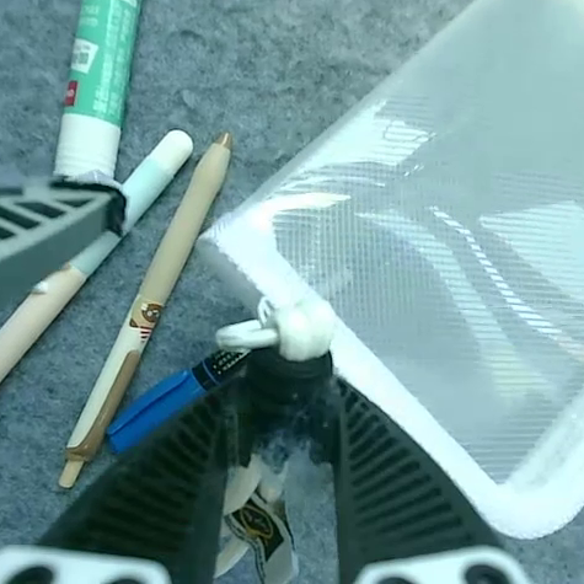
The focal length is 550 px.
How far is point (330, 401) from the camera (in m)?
0.115
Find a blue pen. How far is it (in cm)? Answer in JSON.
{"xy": [186, 386], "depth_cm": 20.1}
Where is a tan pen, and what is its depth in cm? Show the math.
Pixel: (175, 248)
Edges: (64, 486), (228, 133)
Apparent size = sqrt((228 - 64)^2 + (486 - 133)^2) = 389 px
True size: about 14.4 cm
Depth = focal length * true size / apparent size = 550 * 14.4 / 389 = 20.4 cm
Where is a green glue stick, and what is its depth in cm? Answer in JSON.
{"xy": [90, 134], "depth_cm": 19.5}
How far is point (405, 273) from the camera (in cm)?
21.2
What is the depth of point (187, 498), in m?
0.091
